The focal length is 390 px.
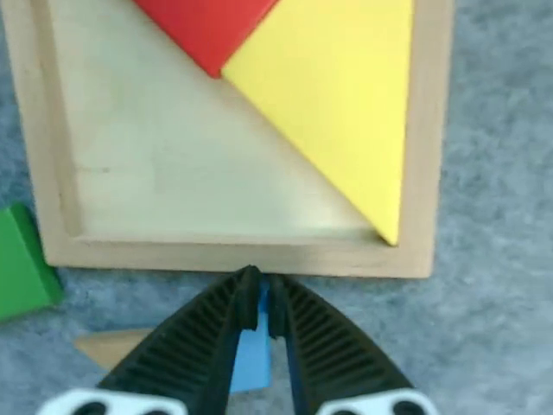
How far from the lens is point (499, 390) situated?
14.2 cm

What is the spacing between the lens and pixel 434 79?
113 millimetres

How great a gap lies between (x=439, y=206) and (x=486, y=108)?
0.105ft

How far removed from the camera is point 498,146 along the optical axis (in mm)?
119

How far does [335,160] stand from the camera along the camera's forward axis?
121mm

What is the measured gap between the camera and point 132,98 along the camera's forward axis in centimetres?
12.7

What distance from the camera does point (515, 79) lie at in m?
0.113

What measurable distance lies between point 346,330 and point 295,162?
0.184 feet

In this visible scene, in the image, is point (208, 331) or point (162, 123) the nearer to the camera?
point (208, 331)

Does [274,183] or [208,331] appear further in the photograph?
[274,183]

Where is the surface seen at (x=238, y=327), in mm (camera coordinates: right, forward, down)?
(-13, 108, 33)

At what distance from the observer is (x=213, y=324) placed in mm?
97

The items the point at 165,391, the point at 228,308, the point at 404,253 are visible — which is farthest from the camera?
the point at 404,253

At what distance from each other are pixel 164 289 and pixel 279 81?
0.086m

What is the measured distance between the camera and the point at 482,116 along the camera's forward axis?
11.7 cm

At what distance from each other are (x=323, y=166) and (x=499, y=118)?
2.12 inches

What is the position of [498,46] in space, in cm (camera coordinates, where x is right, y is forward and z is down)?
(6.1, 11.2, -4.6)

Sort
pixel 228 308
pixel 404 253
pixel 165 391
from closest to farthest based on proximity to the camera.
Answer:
1. pixel 165 391
2. pixel 228 308
3. pixel 404 253

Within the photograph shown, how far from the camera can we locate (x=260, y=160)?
129mm

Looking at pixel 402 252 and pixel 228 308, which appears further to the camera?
pixel 402 252

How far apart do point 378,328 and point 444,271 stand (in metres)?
0.031

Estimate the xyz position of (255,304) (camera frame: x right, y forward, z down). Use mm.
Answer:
(-9, 115, 29)
